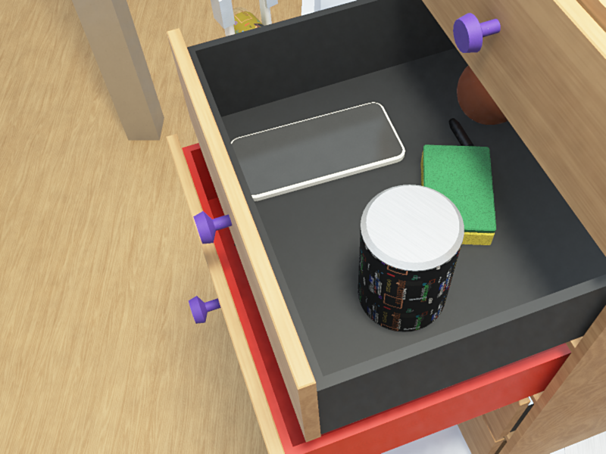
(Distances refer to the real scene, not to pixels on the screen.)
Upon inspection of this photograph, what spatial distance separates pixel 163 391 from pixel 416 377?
1220mm

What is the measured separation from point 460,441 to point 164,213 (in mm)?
1195

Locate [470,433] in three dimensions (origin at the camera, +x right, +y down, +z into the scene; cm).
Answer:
(21.2, 26.2, 85.5)

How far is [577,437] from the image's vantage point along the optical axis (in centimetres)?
85.8

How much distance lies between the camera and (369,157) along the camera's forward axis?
65.0 cm

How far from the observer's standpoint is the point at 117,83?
1.835 meters

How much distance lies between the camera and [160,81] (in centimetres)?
217.2

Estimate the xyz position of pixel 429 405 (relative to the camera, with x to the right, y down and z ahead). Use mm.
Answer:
(105, 148, 560)

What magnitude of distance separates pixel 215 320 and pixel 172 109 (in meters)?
0.748

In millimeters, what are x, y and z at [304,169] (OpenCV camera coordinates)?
(1, -54, 645)

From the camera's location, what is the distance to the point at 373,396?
0.486 metres

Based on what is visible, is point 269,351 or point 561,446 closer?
point 269,351

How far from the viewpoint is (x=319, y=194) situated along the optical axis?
639 millimetres

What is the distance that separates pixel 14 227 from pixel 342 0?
3.644 feet

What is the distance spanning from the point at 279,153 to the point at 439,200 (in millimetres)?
211

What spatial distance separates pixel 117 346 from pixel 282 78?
1.168 meters

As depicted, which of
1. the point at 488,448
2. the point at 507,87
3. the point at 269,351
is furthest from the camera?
the point at 488,448

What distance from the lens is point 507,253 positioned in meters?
0.594

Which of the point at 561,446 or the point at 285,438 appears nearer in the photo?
the point at 285,438

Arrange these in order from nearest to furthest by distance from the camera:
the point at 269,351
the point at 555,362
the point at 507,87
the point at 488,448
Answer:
1. the point at 507,87
2. the point at 555,362
3. the point at 269,351
4. the point at 488,448

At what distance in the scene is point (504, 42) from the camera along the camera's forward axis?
0.478 meters

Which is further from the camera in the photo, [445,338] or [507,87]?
[507,87]

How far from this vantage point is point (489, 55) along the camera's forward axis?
1.657ft
